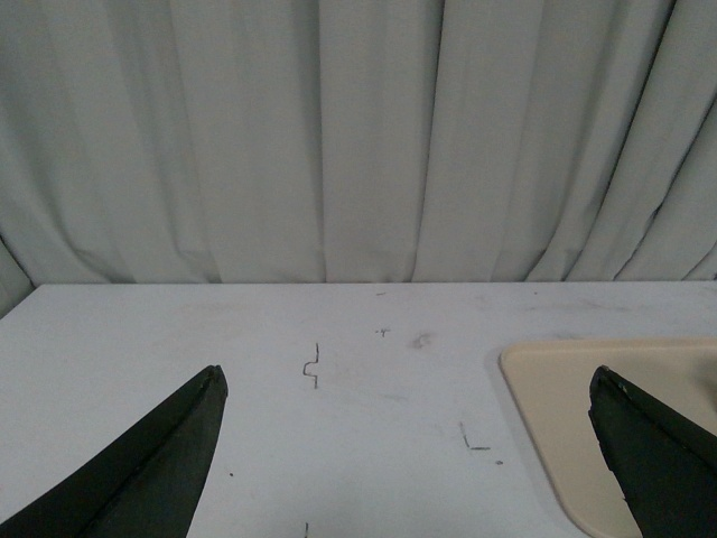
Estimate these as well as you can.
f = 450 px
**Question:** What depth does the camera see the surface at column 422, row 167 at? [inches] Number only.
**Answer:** 20.0

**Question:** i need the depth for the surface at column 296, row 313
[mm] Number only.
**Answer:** 562

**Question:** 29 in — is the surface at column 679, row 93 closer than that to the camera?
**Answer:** Yep.

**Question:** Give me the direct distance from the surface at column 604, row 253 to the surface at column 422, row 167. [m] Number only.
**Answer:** 0.290

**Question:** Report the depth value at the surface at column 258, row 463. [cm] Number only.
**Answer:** 37.3

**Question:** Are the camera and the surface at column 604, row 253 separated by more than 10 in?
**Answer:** Yep.

